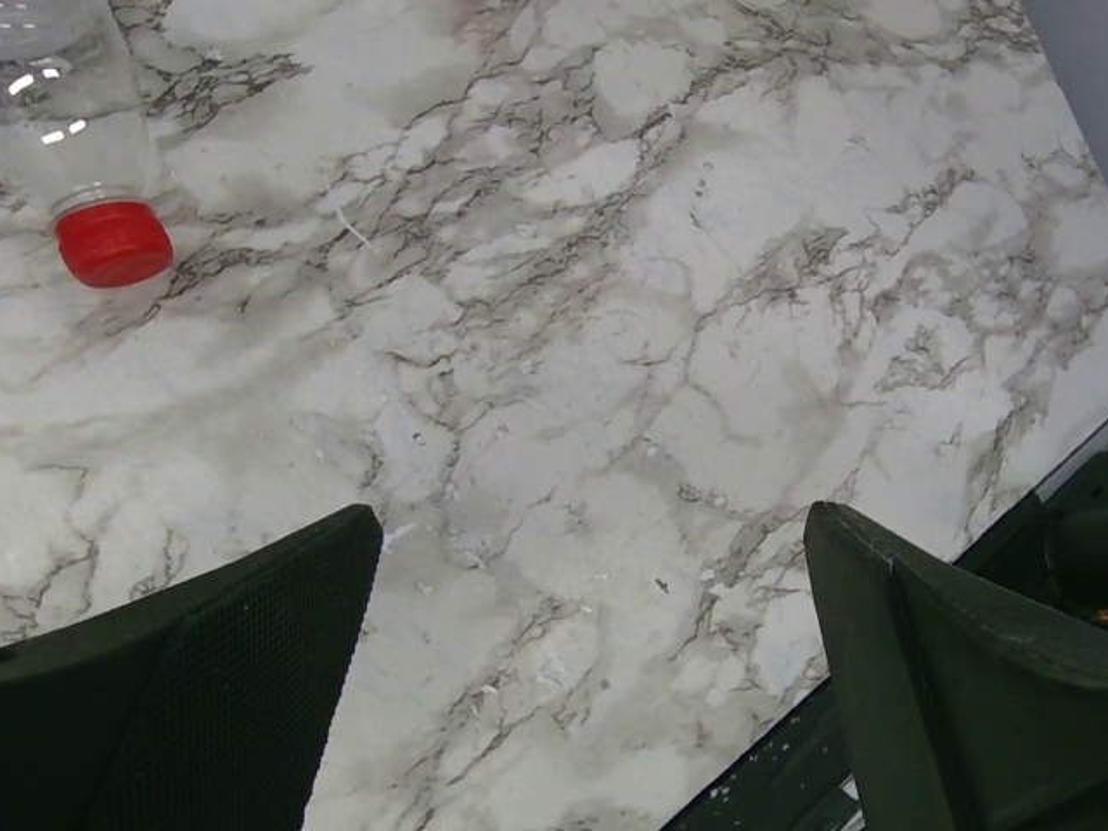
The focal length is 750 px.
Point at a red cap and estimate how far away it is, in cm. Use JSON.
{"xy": [113, 234], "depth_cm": 24.6}
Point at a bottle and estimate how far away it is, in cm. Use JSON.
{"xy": [16, 64], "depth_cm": 27.8}
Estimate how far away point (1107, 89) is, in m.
0.609
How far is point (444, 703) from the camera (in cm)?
30.9
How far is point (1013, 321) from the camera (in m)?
0.518
